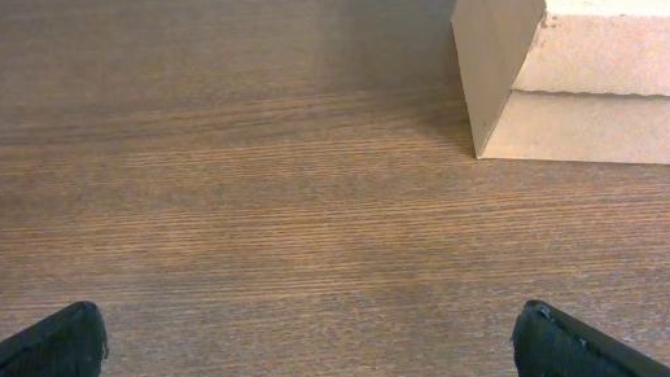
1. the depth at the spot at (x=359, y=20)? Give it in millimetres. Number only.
324
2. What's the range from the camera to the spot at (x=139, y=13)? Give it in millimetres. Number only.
330
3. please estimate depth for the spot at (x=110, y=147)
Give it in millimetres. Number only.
256
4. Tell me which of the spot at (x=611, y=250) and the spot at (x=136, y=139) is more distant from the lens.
spot at (x=136, y=139)
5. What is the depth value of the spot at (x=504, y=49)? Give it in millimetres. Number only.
207
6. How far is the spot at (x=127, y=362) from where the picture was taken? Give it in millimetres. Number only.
190
